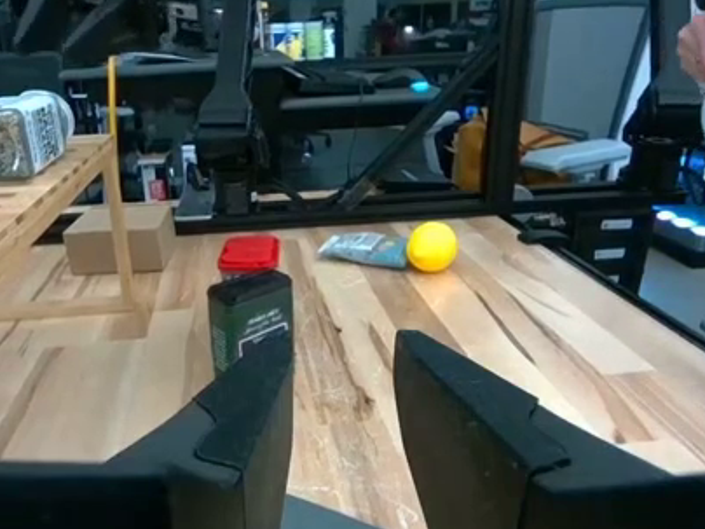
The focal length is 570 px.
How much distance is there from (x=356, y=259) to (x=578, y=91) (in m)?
1.078

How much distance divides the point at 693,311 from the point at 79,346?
81.27 inches

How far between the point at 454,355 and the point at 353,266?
564 mm

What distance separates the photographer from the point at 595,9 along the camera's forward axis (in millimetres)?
1408

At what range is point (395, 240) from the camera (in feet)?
2.230

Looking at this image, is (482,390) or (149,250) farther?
(149,250)

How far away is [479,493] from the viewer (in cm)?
7.0

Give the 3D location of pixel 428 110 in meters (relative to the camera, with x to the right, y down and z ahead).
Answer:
(0.099, -0.207, 0.779)

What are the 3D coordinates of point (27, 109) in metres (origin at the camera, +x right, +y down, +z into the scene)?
(-0.197, -0.094, 0.319)

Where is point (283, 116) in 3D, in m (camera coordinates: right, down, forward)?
(-0.133, -0.281, 1.063)

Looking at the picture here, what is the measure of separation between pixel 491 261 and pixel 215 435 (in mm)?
634

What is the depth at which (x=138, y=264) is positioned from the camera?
62.7 centimetres

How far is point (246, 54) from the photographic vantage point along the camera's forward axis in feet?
2.346

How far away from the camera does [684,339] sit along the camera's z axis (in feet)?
1.695

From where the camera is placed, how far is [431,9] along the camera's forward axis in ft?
11.201

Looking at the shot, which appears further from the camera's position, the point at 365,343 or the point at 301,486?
the point at 365,343

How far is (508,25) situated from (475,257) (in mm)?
297

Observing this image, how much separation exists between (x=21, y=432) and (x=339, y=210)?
50.2cm

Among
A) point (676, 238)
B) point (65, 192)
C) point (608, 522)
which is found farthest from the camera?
point (676, 238)

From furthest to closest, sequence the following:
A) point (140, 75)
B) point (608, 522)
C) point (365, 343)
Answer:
point (140, 75), point (365, 343), point (608, 522)

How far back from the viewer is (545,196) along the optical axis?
846mm

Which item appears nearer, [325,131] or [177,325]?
[177,325]

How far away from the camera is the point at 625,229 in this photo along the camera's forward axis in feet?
2.855
